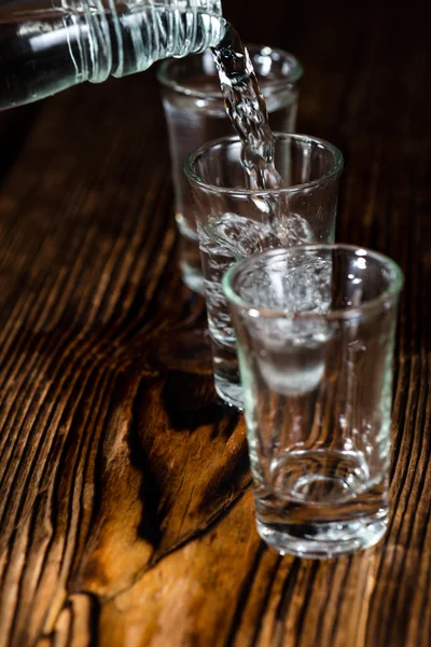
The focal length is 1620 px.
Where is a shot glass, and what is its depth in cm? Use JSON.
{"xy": [318, 391], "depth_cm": 41.6}
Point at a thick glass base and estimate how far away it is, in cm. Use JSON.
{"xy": [324, 536], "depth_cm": 42.6}
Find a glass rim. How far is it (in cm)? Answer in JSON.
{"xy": [313, 314], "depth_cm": 40.0}
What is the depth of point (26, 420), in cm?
50.4
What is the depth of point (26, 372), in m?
0.538
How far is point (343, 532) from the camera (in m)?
0.426
